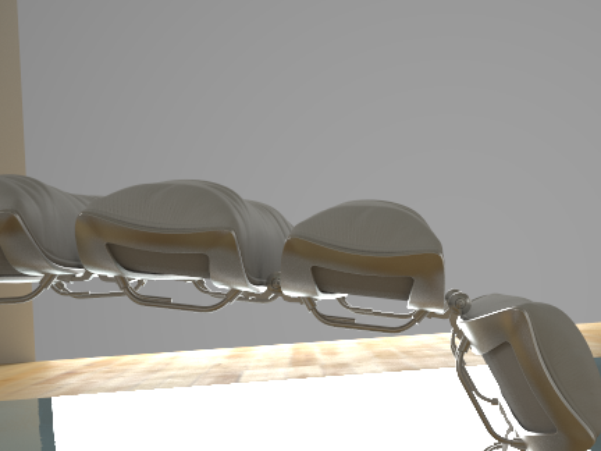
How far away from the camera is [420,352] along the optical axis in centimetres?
528

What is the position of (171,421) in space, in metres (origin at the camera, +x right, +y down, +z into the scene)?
(-0.32, 0.50, 3.20)

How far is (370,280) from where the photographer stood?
967mm

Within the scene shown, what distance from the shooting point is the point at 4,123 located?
22.8 ft

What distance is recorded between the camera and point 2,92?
6.96 metres

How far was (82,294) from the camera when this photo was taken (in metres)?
1.40

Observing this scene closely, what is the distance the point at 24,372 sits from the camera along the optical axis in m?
5.93

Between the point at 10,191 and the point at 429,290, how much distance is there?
1.11 feet

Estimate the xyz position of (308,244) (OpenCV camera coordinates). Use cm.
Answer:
(1, 1, 94)

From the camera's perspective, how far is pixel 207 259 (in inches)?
38.7

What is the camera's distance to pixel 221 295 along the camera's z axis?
1.39m

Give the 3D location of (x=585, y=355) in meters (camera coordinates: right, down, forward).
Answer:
(0.22, 0.10, 0.95)

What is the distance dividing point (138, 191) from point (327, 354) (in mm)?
4725

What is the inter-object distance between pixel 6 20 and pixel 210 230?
20.7 ft

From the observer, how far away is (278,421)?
3.01 meters
